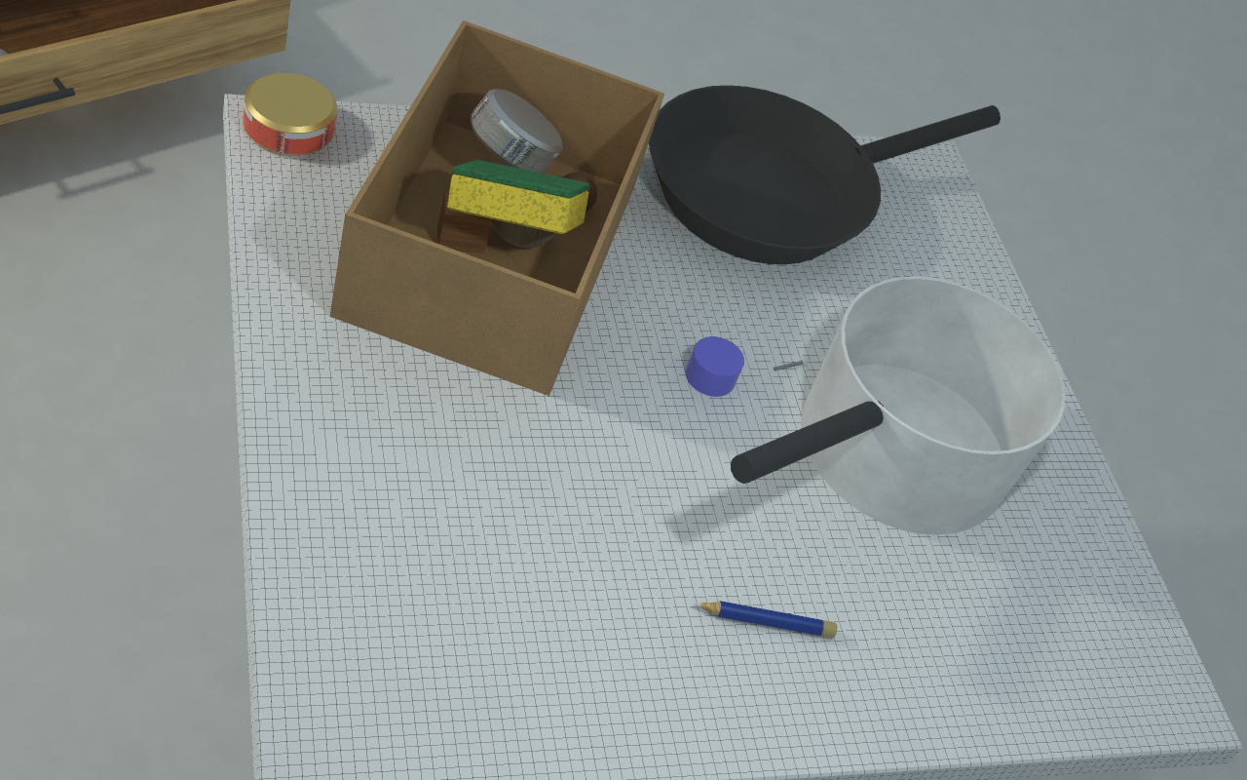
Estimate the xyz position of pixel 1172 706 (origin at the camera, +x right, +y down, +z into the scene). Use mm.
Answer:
(449, 259, 1306)

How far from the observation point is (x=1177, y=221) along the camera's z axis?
9.491 feet

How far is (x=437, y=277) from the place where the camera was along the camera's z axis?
1.30m

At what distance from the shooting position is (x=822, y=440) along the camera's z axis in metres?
1.23

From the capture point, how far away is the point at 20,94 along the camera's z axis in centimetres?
213.5

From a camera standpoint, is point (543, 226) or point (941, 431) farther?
point (941, 431)

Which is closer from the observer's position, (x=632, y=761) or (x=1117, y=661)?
(x=632, y=761)

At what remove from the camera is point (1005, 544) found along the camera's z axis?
138.0 centimetres

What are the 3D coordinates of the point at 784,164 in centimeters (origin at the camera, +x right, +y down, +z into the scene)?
(16.7, -23.3, 165.1)

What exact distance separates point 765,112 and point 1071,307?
3.840 feet

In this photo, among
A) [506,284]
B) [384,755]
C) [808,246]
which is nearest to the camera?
[384,755]

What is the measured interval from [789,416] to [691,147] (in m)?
0.35

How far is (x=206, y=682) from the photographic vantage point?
1.83 metres

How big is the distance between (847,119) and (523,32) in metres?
0.60

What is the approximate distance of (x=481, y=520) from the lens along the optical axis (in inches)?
49.73

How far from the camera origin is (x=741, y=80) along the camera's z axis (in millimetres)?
2859

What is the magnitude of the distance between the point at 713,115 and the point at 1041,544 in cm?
56.2
